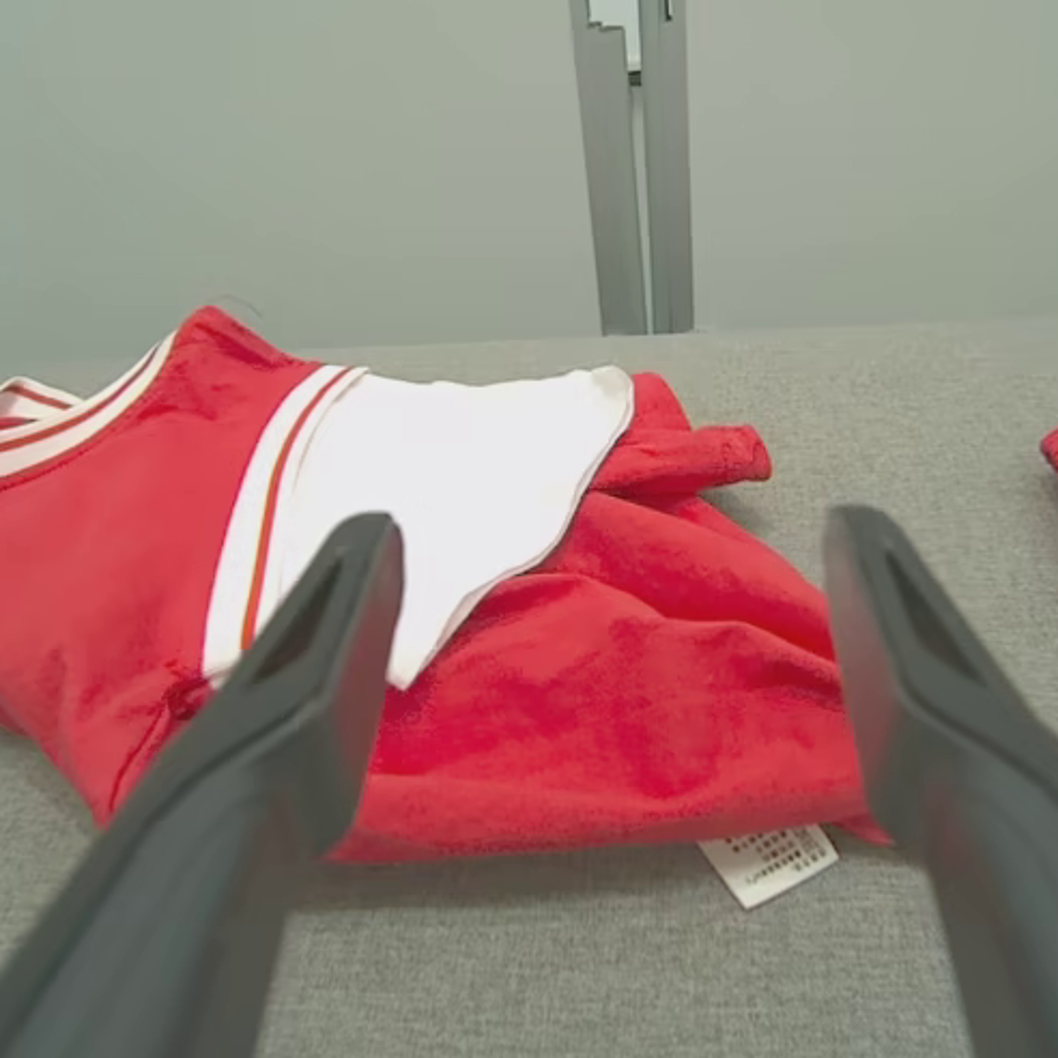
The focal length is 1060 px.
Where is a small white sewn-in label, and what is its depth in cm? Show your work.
Location: (760, 861)
Edges: (723, 876), (819, 828)
Size in the image = √((819 - 723)² + (876 - 828)²) = 107 px
Real size ≈ 2.5 cm
Distance from the camera = focal length · real size / size in the image = 1060 · 2.5 / 107 = 24.8 cm
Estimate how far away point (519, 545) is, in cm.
30.6
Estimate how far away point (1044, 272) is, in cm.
78.7
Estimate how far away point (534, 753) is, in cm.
25.8
